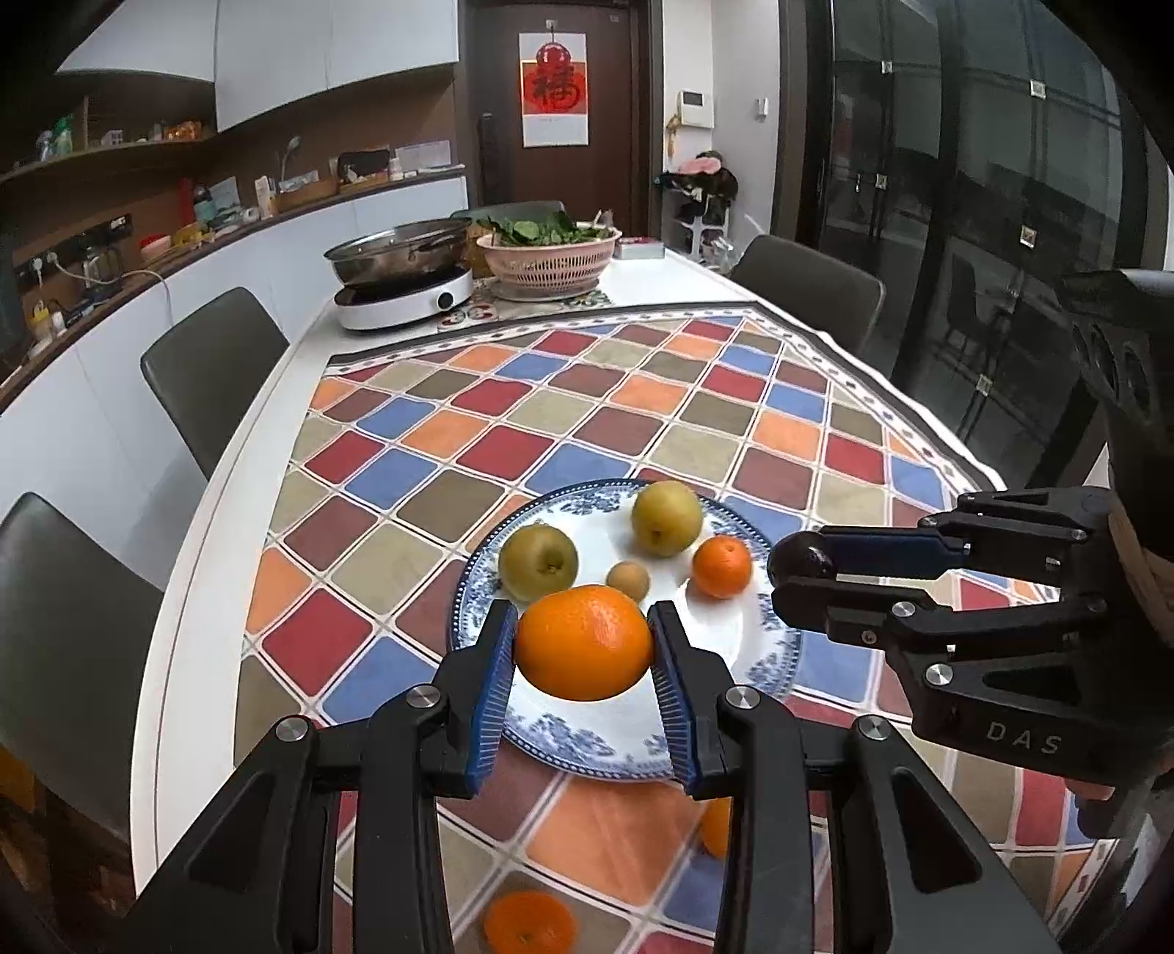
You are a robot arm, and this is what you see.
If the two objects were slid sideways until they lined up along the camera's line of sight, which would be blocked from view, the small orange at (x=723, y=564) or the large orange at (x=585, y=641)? the small orange
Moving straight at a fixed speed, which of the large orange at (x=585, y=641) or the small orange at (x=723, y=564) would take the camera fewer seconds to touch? the large orange
